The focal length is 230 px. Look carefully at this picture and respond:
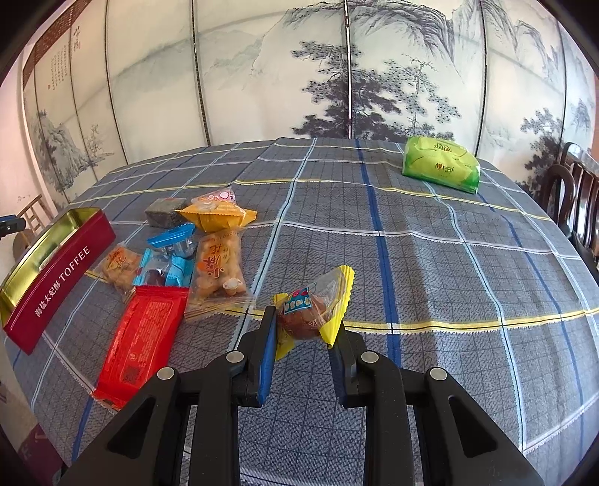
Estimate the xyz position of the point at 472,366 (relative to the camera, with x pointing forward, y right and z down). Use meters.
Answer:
(0.111, 0.118, 0.078)

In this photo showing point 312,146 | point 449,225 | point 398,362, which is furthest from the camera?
point 312,146

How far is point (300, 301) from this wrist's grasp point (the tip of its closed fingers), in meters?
0.030

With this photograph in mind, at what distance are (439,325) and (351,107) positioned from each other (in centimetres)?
66.0

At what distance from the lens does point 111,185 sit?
474 millimetres

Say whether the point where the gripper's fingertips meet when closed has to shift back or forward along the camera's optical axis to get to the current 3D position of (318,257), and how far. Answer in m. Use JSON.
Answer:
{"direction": "forward", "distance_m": 0.073}

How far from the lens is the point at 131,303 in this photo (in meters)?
0.154

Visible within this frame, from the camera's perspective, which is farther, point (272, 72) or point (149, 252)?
point (272, 72)

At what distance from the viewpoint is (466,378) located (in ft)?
0.349

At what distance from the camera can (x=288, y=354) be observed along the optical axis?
0.449ft

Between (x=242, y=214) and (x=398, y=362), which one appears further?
(x=242, y=214)

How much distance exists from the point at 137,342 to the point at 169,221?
6.52 inches

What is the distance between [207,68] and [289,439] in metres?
0.892

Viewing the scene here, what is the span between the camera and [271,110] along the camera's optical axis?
0.626m

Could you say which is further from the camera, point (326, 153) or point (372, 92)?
point (372, 92)

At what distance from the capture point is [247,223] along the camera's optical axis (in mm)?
246

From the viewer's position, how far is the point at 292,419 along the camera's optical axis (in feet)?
0.343

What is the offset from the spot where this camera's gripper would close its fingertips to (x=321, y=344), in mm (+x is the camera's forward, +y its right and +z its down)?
(12, 12, 22)

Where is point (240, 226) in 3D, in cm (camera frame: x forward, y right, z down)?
(23.0, -6.2, -2.8)

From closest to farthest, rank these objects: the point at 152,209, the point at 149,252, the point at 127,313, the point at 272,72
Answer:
the point at 127,313 → the point at 149,252 → the point at 152,209 → the point at 272,72

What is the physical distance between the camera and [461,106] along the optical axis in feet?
1.659

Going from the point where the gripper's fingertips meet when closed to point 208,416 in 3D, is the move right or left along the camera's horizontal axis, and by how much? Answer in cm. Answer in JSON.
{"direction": "left", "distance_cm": 2.7}

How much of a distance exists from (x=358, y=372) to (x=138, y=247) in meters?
0.278

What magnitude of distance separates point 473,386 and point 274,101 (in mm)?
780

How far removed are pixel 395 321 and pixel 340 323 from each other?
0.072m

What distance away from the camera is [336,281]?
0.107m

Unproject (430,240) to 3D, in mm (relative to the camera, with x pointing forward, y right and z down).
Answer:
(212, 135, -14)
